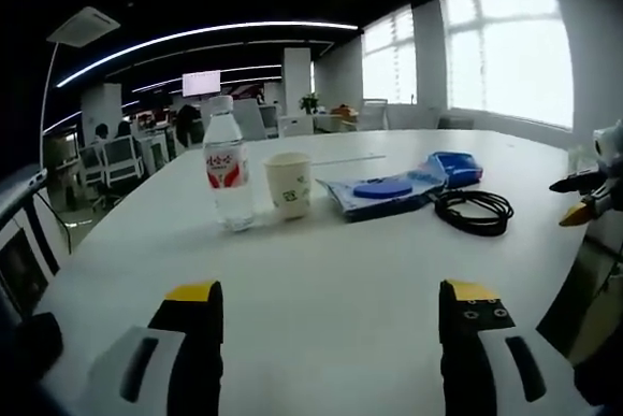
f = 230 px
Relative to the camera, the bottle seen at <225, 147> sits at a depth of 9.7 inches.
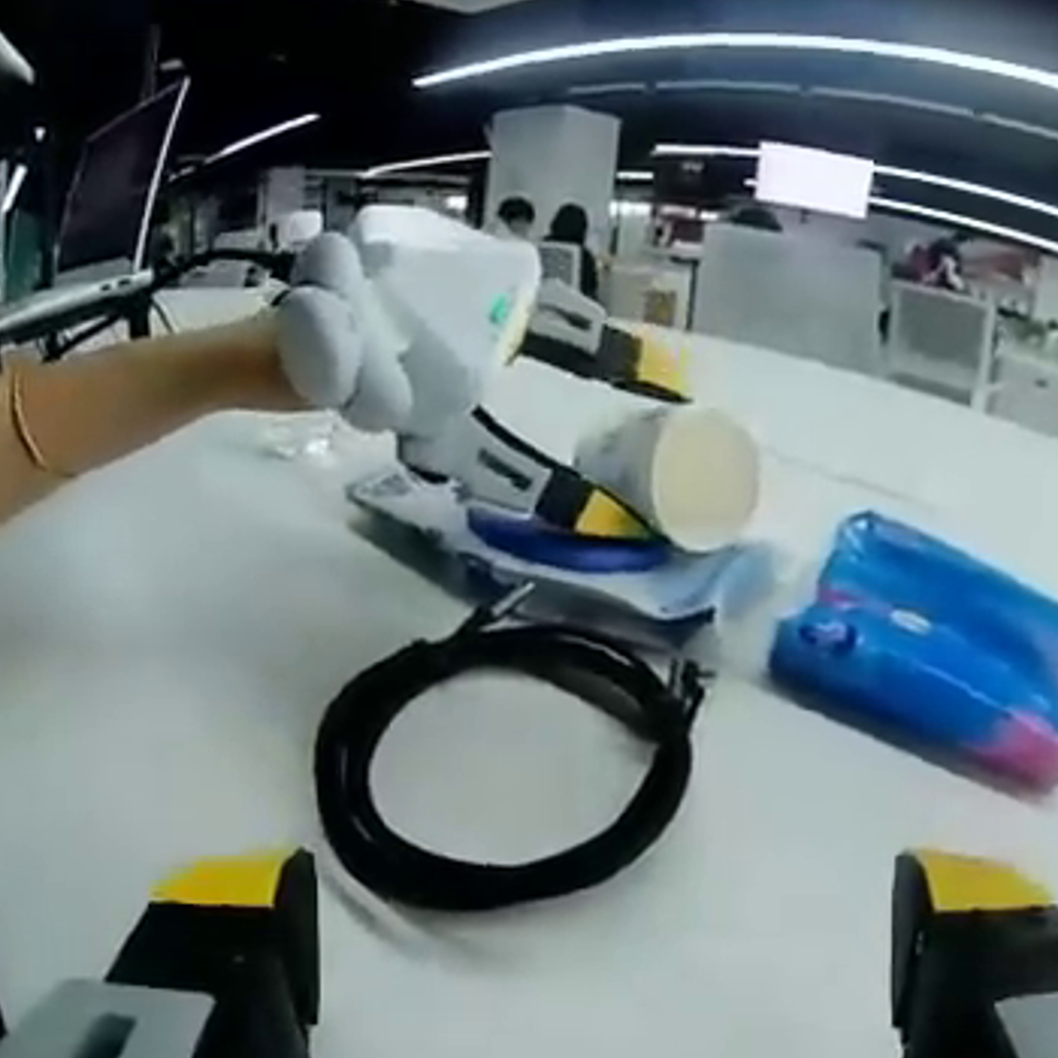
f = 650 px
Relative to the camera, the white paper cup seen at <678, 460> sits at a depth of 11.5 inches.
